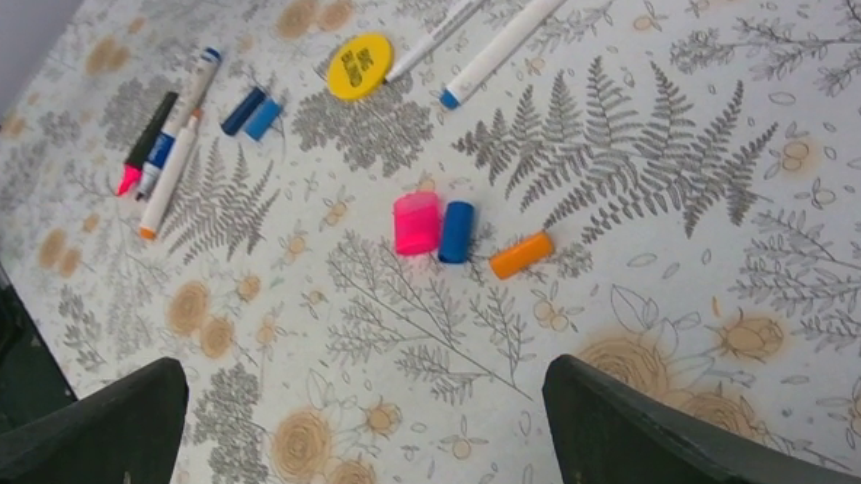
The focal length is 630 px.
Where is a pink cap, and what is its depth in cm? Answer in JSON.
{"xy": [415, 208], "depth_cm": 34.5}
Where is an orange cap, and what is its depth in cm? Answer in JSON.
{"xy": [509, 262], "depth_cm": 31.0}
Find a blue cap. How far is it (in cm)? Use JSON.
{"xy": [458, 215], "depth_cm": 33.0}
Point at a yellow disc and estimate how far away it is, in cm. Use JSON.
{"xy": [359, 66], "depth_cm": 41.9}
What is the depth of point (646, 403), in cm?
11.0
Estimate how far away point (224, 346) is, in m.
0.410
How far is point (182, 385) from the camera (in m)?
0.148
